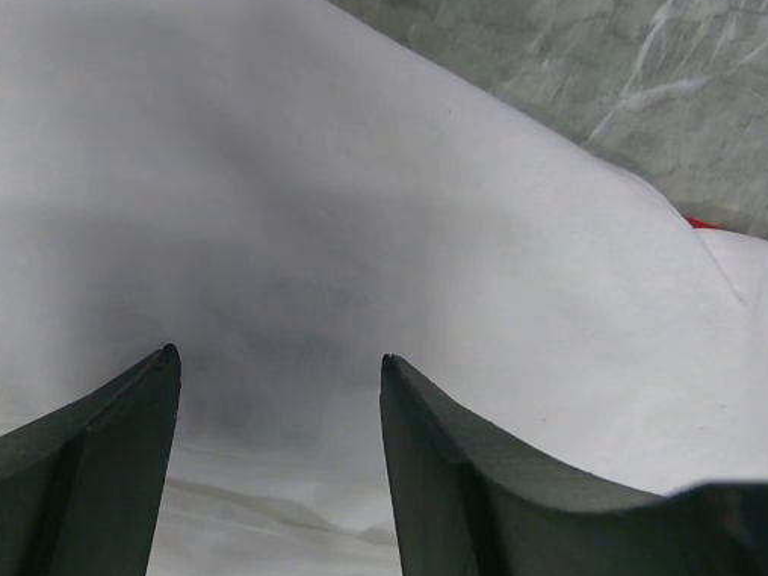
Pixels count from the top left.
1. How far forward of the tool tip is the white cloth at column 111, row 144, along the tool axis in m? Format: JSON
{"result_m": 0.031}
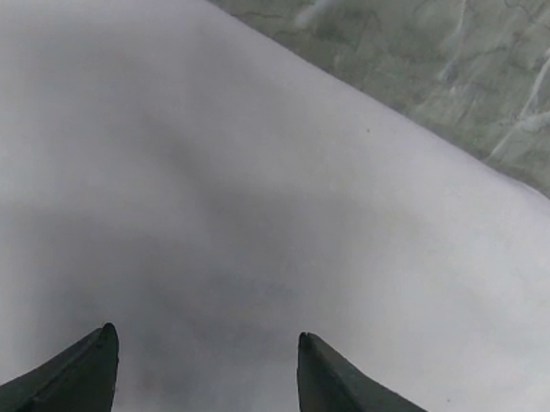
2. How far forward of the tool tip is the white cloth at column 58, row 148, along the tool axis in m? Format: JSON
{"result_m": 0.033}
